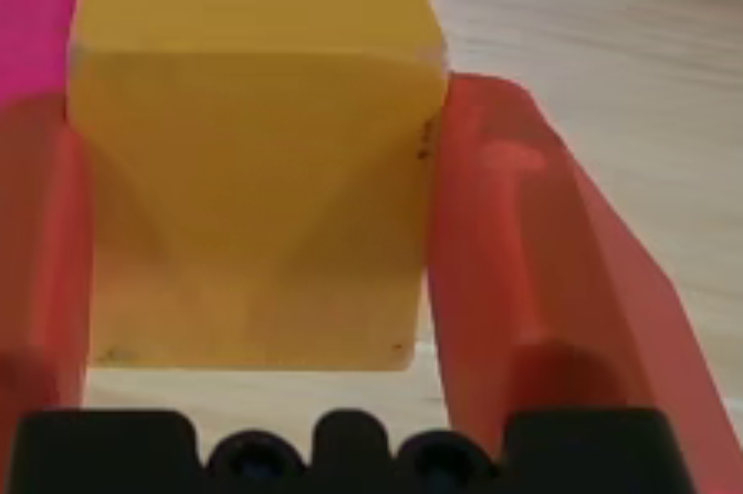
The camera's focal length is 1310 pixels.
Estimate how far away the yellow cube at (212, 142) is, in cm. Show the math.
Physical span ~ 3.6 cm
Edges: (84, 142), (429, 142)
Span in pixels = 429 - 84 = 345 px
Distance from the camera = focal length * physical span / span in pixels = 1310 * 3.6 / 345 = 13.7 cm
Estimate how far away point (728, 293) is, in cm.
27.8
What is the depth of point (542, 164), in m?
0.123
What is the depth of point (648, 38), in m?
0.256
